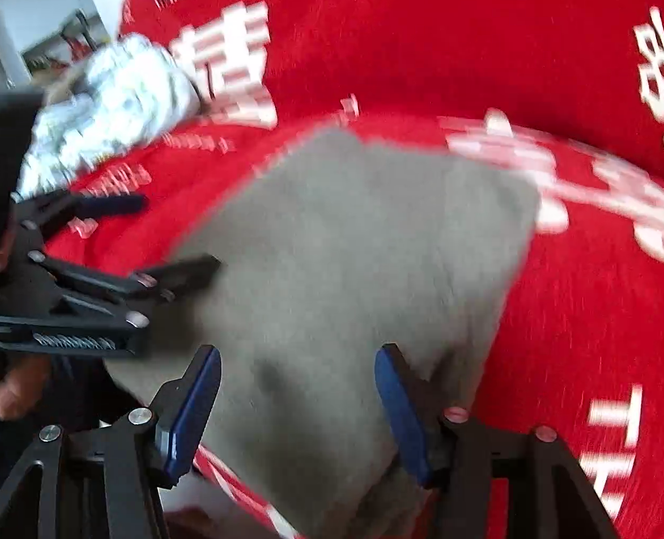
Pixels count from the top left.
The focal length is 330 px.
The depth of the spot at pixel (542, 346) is 157 mm.
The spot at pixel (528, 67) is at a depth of 317 mm.
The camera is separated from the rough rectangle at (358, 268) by 163 mm.
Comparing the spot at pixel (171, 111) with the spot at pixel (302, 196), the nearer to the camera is the spot at pixel (302, 196).
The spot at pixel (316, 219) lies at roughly 196 mm from the camera.
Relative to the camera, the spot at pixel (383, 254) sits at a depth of 164 mm.
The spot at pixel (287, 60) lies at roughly 527 mm from the camera.
